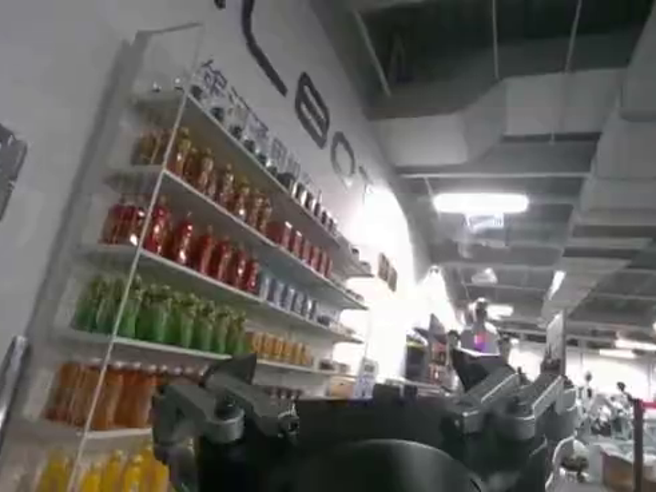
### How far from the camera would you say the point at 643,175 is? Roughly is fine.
About 4.30 m.

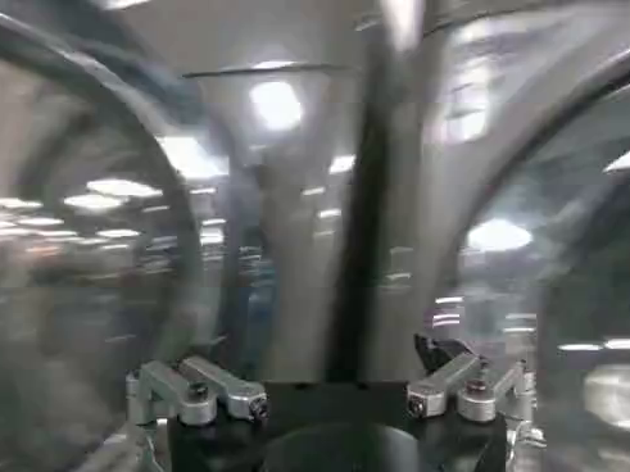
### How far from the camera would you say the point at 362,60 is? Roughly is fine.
About 0.53 m.

